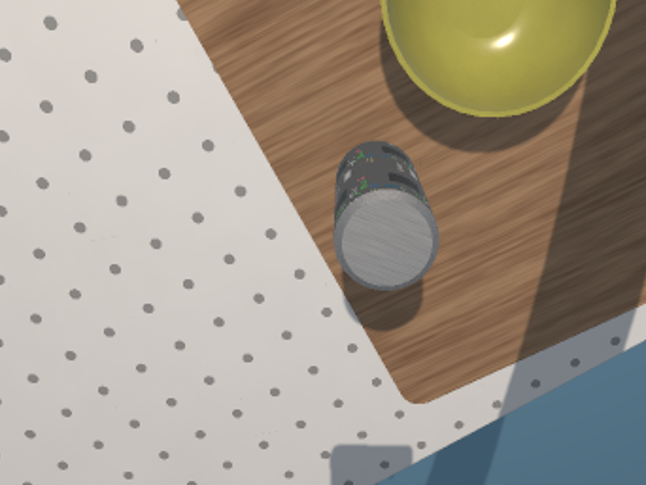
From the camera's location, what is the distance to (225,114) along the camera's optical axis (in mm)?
475

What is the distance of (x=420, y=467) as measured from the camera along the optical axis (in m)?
1.47

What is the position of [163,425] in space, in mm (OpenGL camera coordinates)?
(-120, -140, -548)

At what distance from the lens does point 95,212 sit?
498mm

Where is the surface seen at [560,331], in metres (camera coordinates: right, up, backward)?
(0.177, -0.066, -0.514)

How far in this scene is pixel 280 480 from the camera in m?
0.56

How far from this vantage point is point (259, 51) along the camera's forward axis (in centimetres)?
46.2

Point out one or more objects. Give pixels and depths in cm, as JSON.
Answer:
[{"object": "can", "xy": [382, 217], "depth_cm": 35.2}]

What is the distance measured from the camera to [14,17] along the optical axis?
1.519ft

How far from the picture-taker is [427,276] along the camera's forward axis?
50.3 centimetres

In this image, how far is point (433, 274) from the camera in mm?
503
